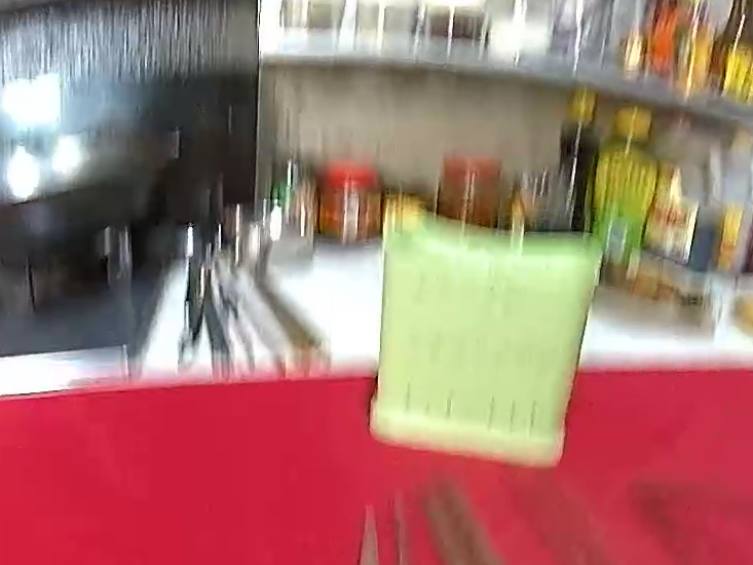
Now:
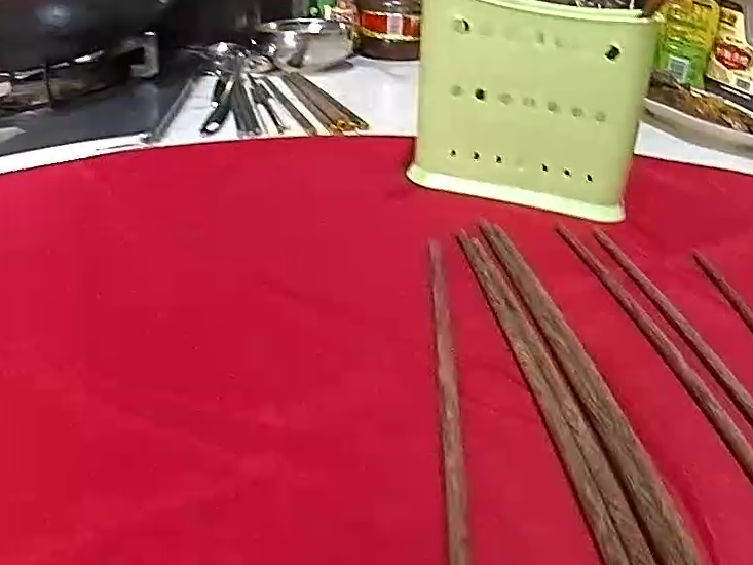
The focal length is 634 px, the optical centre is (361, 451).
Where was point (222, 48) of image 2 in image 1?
[190, 241]
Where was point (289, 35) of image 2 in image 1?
[253, 237]
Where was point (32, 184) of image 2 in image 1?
[24, 413]
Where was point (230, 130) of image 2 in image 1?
[204, 352]
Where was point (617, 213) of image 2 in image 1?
[558, 443]
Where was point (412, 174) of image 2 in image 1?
[373, 418]
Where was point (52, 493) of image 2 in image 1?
out of view
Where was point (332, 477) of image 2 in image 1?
out of view
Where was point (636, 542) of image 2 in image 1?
out of view
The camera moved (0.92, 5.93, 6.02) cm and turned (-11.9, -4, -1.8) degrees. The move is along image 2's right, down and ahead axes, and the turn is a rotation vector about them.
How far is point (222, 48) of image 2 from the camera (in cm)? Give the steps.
Match in image 1: (190, 241)
Lens distortion: too large to triangulate
Depth by eye ≈ 64.9 cm
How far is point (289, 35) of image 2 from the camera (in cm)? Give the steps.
Match in image 1: (253, 237)
Lens distortion: too large to triangulate
Depth by eye ≈ 60.4 cm
